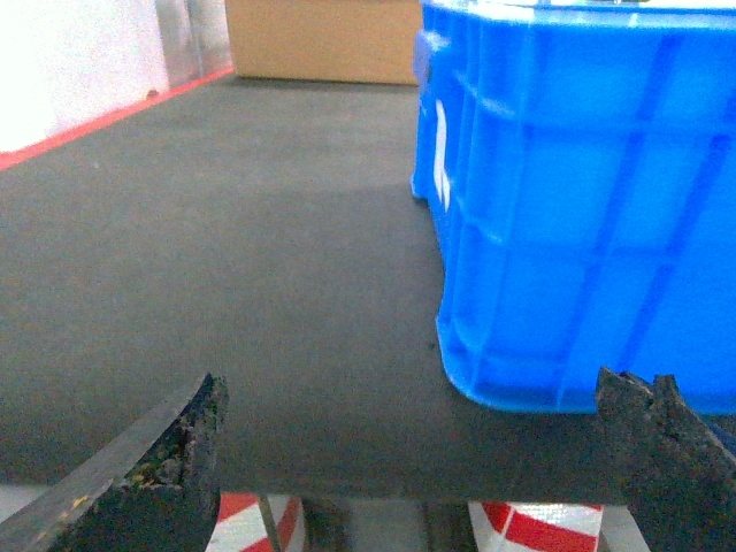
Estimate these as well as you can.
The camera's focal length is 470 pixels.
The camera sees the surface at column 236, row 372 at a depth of 9.7 inches.
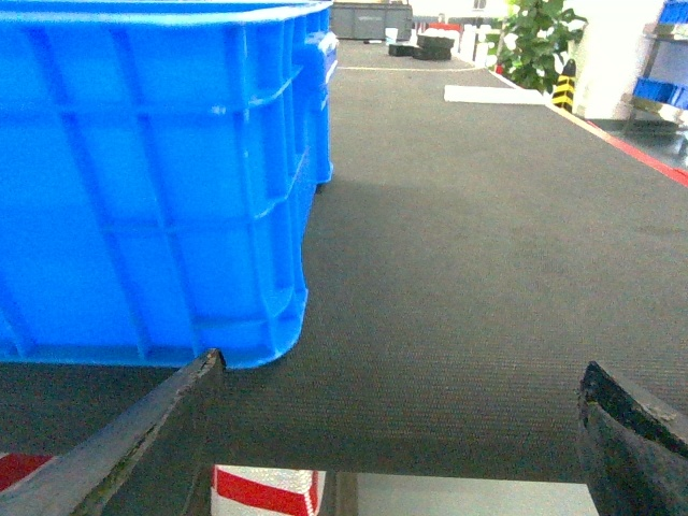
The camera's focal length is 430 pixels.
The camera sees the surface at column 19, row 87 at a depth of 5.9 inches.
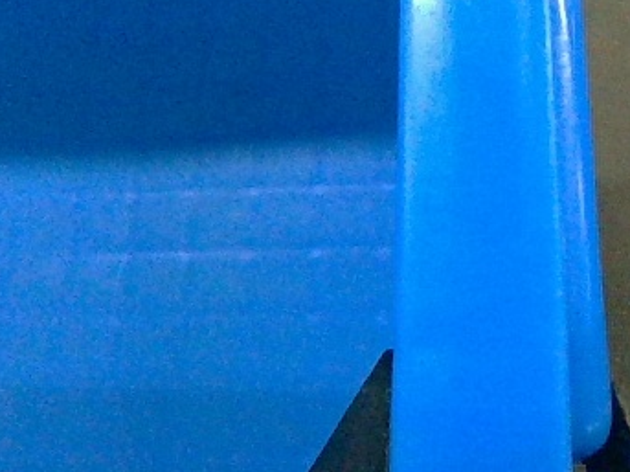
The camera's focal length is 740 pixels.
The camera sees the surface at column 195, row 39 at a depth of 10.5 inches.
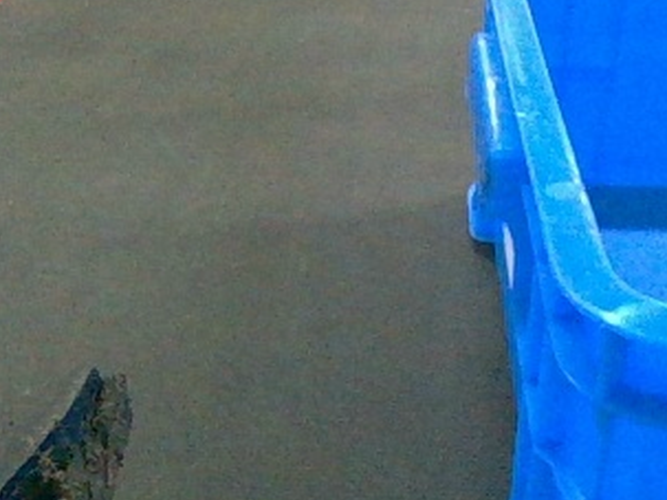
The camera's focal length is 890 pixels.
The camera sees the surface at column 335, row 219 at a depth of 20.7 inches.
